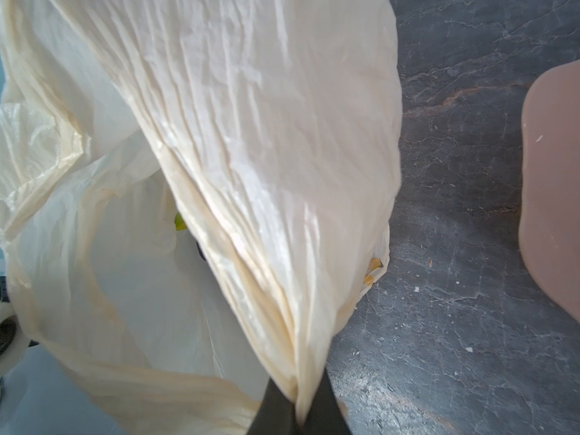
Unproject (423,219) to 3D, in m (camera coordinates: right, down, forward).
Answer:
(0.125, 0.002, 0.223)

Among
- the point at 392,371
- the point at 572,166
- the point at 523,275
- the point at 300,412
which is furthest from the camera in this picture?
the point at 392,371

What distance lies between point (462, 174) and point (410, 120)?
2.84 inches

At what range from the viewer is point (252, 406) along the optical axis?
0.165 metres

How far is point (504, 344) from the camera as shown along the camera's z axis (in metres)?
0.180

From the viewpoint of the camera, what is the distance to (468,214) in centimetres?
20.6

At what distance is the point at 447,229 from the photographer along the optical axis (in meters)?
0.211

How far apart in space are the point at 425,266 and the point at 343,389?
0.133 metres

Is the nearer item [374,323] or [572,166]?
[572,166]

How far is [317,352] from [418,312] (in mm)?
180

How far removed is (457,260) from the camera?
20.5cm

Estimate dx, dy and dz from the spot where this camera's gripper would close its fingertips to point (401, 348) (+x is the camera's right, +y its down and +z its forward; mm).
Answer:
(94, 60, 118)

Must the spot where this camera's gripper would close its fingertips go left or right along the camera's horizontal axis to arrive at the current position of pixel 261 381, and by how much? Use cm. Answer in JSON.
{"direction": "left", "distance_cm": 3.0}

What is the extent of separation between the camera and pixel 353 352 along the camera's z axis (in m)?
0.234

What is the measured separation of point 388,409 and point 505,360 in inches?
3.92

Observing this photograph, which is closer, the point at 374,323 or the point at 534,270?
the point at 534,270

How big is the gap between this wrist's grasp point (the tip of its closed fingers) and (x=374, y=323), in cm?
15.9

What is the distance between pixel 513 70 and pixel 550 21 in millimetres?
46

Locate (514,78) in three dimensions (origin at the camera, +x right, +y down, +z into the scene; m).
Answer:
(0.200, -0.115, 0.204)

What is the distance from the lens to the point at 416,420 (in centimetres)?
20.0

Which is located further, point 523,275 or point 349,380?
point 349,380

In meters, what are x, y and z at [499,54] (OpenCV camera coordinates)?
(0.194, -0.141, 0.213)

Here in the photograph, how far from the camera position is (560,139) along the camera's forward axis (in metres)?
0.153

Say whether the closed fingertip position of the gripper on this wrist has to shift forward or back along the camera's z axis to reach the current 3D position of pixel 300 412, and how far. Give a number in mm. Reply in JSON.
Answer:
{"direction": "back", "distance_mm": 29}

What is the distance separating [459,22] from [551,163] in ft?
0.565

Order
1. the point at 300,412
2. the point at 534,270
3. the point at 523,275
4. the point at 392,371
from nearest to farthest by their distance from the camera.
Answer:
the point at 300,412, the point at 534,270, the point at 523,275, the point at 392,371

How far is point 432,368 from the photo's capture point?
200 millimetres
